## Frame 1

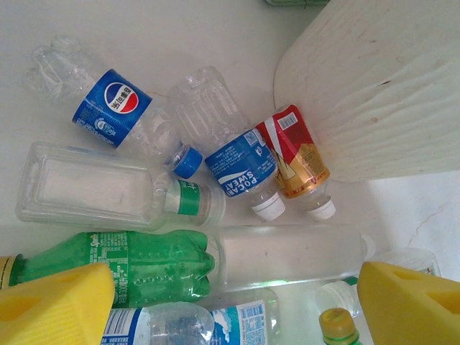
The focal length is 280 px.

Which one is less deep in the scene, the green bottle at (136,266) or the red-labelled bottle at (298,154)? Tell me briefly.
Looks like the green bottle.
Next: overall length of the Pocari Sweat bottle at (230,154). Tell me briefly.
Around 0.160 m long.
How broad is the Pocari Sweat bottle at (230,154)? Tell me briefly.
That'd be about 0.059 m.
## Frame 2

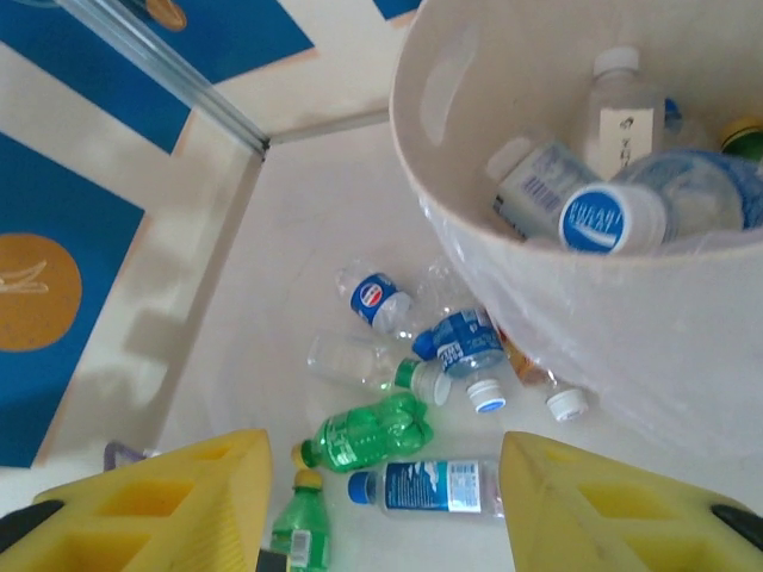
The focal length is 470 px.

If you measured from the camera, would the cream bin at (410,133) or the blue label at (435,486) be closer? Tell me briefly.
The cream bin is nearer.
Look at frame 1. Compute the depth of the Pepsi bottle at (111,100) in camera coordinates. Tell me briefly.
0.223 m.
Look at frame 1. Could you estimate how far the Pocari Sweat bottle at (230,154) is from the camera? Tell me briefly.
The camera is 0.260 m from the Pocari Sweat bottle at (230,154).
